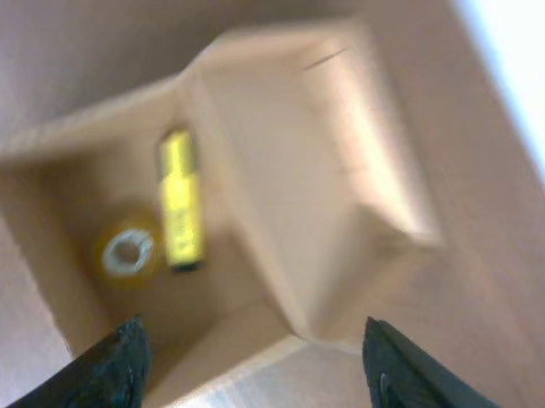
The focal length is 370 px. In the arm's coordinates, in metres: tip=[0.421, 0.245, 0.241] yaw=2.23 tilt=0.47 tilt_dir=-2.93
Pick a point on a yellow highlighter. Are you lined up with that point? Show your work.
Yellow highlighter: at (176, 158)
Where the gripper would land: (199, 239)
Offset right in the picture ≈ -0.021 m
Offset up in the picture ≈ 0.073 m
Picture right, in the arm's axes = (cos(yaw), sin(yaw)) = (cos(2.23), sin(2.23)) = (-0.612, 0.790)
Picture up, in the arm's axes = (-sin(yaw), cos(yaw)) = (-0.790, -0.612)
Move = offset right · picture right + offset up · picture up = -0.021 · (-0.612, 0.790) + 0.073 · (-0.790, -0.612) = (-0.045, -0.061) m
New position = tip + move = (0.421, 0.245) + (-0.045, -0.061) = (0.376, 0.184) m
Length of the move = √((-0.045)² + (-0.061)²) = 0.076 m
Lined up (within 0.02 m)? 0.076 ≥ 0.02, so no
